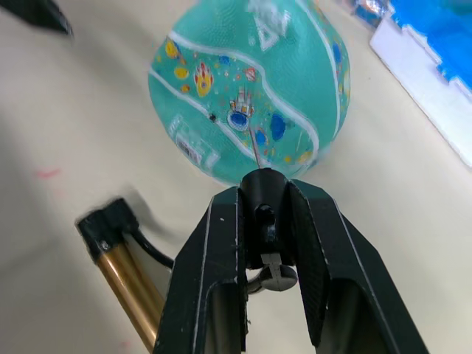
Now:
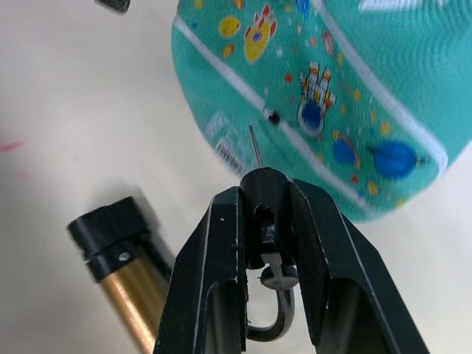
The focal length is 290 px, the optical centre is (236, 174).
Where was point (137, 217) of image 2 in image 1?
[128, 213]
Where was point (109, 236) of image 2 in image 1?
[106, 225]
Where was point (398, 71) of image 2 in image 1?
[285, 83]
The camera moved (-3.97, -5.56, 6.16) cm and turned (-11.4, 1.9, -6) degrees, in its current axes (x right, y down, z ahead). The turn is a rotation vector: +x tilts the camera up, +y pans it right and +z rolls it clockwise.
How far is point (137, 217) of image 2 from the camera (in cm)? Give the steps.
Same point in image 1: (128, 213)
Lens distortion: small
Without the rotation = (128, 213) rotated by (11.4, -1.9, 6) degrees = (117, 143)
Parallax in y = 143 - 217 = -74 px
Pixels from centre = 143 - 174 = -31 px
Depth = (focal length * move down - pixels from centre * move ahead) / parallax = (290 * (-5.56) - (-31) * 6.16) / (-74) = (-1612.4 - (-190.96)) / (-74) = -1421.44 / (-74) = 19.2 cm
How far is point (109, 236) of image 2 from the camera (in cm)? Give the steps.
Same point in image 1: (106, 225)
Lens distortion: small
Without the rotation = (106, 225) rotated by (11.4, -1.9, 6) degrees = (94, 153)
Parallax in y = 153 - 236 = -83 px
Pixels from centre = 153 - 174 = -21 px
Depth = (focal length * move down - pixels from centre * move ahead) / parallax = (290 * (-5.56) - (-21) * 6.16) / (-83) = (-1612.4 - (-129.36)) / (-83) = -1483.04 / (-83) = 17.9 cm
